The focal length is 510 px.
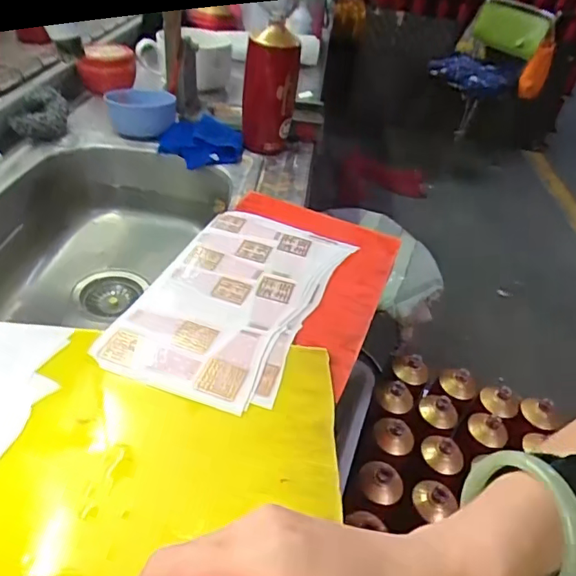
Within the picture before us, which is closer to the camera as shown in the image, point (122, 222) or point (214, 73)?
point (122, 222)

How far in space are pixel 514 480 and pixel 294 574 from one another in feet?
0.484

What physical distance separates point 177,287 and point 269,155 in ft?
1.231

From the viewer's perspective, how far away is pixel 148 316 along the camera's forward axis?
49.3 centimetres

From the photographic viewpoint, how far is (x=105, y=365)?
17.23 inches

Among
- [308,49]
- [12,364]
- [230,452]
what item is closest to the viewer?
[230,452]

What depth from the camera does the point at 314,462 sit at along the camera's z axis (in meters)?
0.393

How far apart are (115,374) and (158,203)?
0.447 m

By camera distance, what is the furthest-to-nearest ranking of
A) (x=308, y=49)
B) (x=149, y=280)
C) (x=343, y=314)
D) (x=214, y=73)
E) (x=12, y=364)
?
(x=308, y=49)
(x=214, y=73)
(x=149, y=280)
(x=343, y=314)
(x=12, y=364)

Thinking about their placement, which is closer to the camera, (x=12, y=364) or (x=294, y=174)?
(x=12, y=364)

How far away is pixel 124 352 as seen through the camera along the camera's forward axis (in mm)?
449

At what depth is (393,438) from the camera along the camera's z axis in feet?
3.089

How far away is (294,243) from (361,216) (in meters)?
0.669

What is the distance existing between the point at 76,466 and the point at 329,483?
0.182m

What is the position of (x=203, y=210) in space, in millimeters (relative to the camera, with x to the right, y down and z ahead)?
(-137, -124, 828)

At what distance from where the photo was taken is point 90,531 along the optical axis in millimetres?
337

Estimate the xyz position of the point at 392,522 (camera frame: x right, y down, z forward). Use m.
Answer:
(0.169, 0.380, 0.834)

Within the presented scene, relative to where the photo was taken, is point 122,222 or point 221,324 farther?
point 122,222

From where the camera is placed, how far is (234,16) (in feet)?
4.348

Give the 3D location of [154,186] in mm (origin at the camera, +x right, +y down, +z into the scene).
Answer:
(-222, -168, 857)

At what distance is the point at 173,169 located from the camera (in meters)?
0.816

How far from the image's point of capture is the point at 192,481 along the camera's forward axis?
0.368 metres

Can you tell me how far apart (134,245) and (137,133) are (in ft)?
0.617
